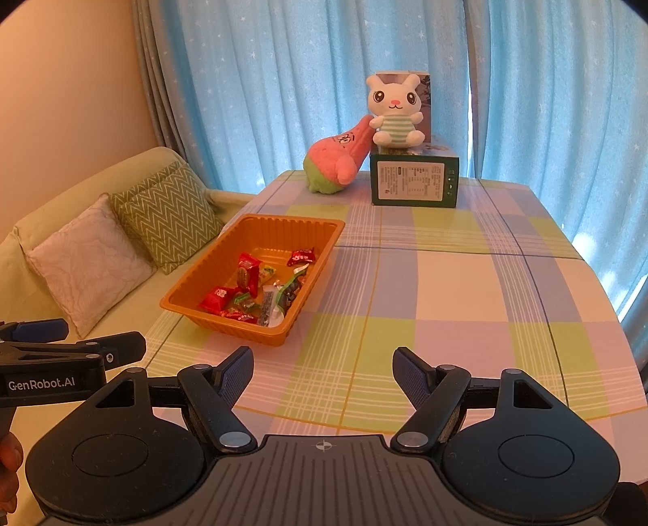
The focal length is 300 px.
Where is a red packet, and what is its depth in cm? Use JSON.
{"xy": [248, 264], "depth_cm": 48.6}
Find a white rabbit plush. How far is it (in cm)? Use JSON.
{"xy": [395, 103], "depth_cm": 57.5}
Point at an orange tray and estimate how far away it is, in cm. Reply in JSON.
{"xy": [268, 238], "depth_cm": 58.8}
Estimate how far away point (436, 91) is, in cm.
72.0
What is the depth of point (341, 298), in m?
0.475
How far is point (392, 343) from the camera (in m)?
0.397
